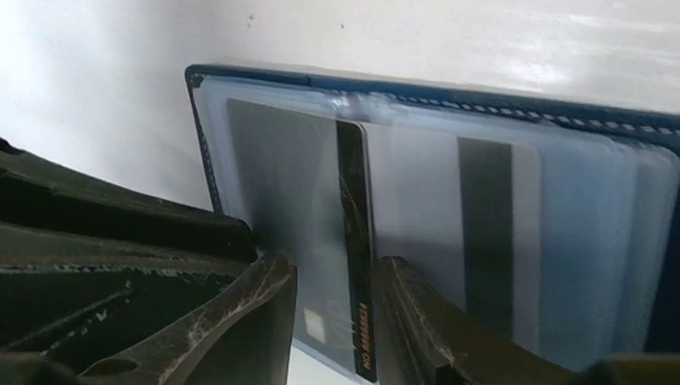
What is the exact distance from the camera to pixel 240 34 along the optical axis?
0.173 metres

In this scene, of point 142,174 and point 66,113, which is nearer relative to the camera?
point 142,174

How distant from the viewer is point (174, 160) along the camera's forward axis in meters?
0.230

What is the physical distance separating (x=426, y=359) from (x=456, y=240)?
0.216 ft

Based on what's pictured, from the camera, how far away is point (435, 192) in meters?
0.137

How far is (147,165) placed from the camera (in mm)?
248

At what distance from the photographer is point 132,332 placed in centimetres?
15.3

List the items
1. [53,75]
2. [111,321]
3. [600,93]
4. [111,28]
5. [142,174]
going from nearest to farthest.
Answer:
1. [600,93]
2. [111,321]
3. [111,28]
4. [142,174]
5. [53,75]

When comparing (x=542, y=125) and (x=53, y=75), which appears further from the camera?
(x=53, y=75)

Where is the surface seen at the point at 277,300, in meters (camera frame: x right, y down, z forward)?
(-0.013, 0.023, 0.117)

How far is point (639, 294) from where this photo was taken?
4.44 inches

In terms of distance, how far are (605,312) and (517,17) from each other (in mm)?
65

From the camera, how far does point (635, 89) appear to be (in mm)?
102

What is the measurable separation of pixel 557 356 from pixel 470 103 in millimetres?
64

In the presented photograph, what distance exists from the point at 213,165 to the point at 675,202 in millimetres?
147

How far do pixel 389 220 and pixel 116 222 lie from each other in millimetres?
81

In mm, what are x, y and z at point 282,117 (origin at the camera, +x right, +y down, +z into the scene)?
(-17, -22, 166)

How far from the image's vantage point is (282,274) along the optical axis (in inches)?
4.98

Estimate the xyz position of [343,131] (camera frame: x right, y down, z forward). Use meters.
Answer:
(0.001, -0.016, 0.151)

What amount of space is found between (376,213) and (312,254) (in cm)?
3.6

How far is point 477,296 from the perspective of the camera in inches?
5.57

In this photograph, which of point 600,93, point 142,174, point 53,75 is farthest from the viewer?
point 53,75

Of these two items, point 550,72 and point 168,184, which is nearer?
point 550,72
